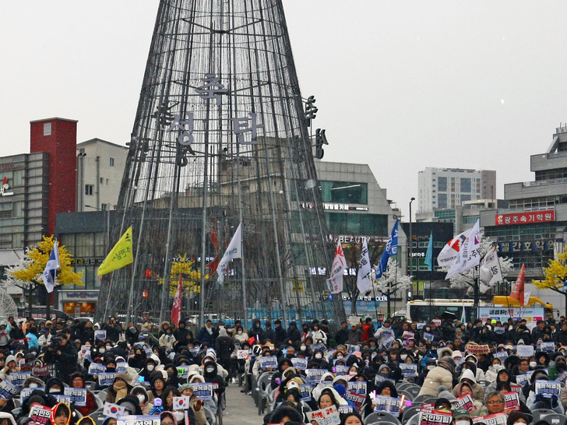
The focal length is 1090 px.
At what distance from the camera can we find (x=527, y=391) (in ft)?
59.7

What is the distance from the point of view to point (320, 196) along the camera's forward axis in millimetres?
39429

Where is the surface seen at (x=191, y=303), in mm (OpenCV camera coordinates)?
(-3521, 3490, 41939)

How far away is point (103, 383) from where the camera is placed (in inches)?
676

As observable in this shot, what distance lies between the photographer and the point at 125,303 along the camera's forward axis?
126ft

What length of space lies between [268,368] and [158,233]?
645 inches

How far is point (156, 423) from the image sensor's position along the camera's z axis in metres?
10.3

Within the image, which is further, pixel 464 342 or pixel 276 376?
pixel 464 342

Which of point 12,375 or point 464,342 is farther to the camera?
point 464,342

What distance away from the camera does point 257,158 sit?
3625 centimetres

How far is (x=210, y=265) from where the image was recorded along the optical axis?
1594 inches

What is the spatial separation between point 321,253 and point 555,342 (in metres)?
10.7

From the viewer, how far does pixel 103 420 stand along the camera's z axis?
12758mm

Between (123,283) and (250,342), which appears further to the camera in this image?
(123,283)

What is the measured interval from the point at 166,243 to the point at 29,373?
1968 cm

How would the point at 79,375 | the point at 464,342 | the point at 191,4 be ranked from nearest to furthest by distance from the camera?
the point at 79,375
the point at 464,342
the point at 191,4

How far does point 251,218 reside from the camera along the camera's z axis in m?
37.5

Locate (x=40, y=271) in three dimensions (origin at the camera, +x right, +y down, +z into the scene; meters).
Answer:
(-17.61, 4.26, 78.82)

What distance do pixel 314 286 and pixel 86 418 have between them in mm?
27341

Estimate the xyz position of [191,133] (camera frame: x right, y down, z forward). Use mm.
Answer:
(-3026, -2589, 35820)

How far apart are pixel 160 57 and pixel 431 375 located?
22.0 m

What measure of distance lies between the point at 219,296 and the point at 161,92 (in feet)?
23.3

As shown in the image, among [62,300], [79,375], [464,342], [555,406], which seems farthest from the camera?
[62,300]
